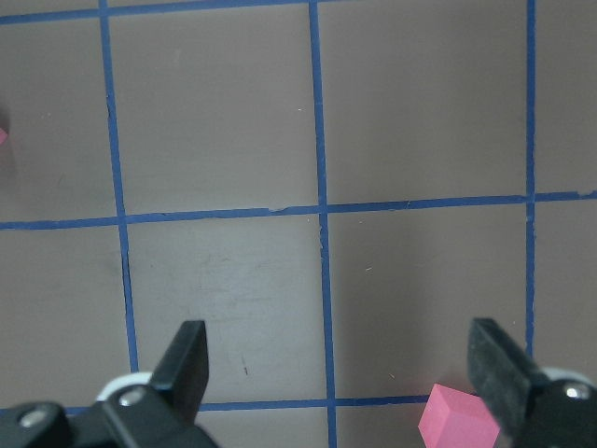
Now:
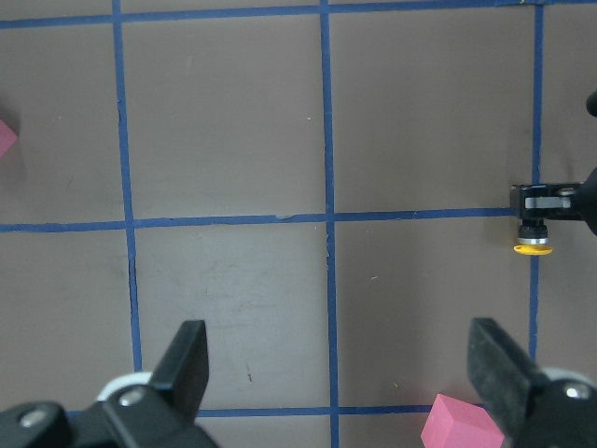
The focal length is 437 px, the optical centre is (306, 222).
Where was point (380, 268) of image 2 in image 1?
[374, 259]
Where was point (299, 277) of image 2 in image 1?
[293, 270]
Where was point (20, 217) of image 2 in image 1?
[12, 215]
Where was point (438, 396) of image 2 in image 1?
[435, 386]
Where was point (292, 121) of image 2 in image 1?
[282, 113]
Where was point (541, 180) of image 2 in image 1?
[535, 167]
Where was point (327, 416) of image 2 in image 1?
[324, 408]
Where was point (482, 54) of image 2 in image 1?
[474, 40]
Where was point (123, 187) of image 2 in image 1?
[114, 182]
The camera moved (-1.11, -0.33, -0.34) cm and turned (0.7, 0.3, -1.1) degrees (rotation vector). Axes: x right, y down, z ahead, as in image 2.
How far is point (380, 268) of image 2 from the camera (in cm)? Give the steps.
Match in image 1: (374, 259)
Lens distortion: small
Without the rotation = (374, 259) rotated by (-0.7, -0.3, 1.1) degrees = (371, 266)
Shift in x = 371 − 380 = -9 px, too small to triangulate
Depth ≈ 51.2 cm
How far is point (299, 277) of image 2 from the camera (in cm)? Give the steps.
Match in image 1: (293, 270)
Lens distortion: small
Without the rotation = (293, 270) rotated by (-0.7, -0.3, 1.1) degrees = (290, 275)
Shift in x = 290 − 299 = -9 px, too small to triangulate
Depth ≈ 51.5 cm
